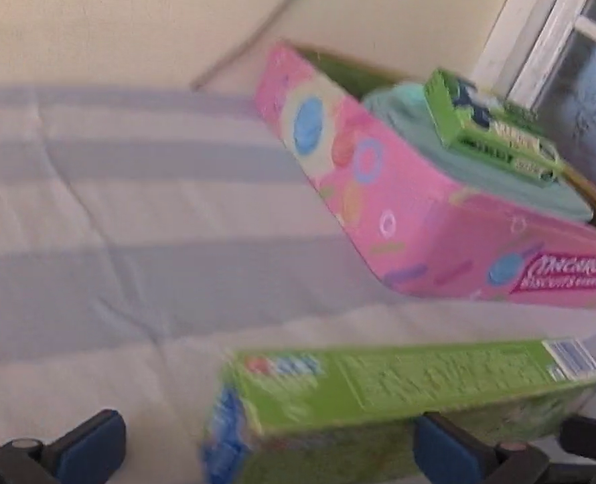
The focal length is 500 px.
For this image, is the green toothpaste box at pixel 388,407 less than 6 cm away from the camera? True or false? (Use "not visible" if it's out of view.)
false
